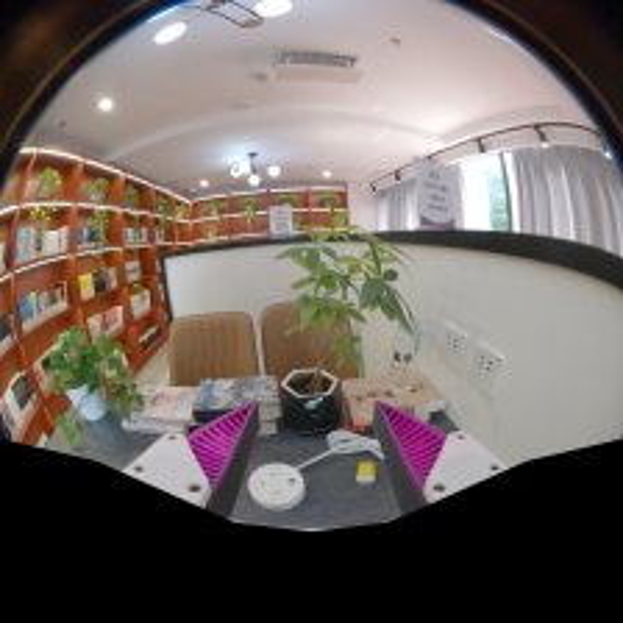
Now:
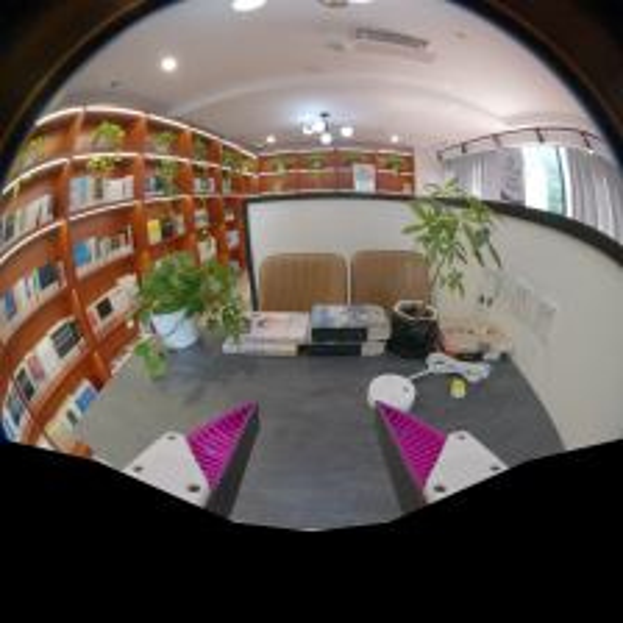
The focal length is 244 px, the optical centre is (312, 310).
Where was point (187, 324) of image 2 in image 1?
[92, 398]
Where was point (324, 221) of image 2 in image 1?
[240, 272]
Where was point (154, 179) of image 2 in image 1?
[87, 230]
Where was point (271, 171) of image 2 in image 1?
[205, 216]
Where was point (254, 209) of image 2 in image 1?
[171, 264]
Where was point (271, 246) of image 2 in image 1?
[190, 303]
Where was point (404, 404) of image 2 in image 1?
[288, 501]
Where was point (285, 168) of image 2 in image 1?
[218, 213]
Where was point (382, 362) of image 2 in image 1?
[276, 444]
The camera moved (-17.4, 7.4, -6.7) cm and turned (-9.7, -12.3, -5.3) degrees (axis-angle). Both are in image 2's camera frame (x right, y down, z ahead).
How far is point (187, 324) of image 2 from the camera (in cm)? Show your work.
Match in image 1: (92, 398)
Lens distortion: too large to triangulate
Depth ≈ 67.2 cm
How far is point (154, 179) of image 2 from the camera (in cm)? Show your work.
Match in image 1: (87, 230)
Lens distortion: too large to triangulate
Depth ≈ 166.7 cm
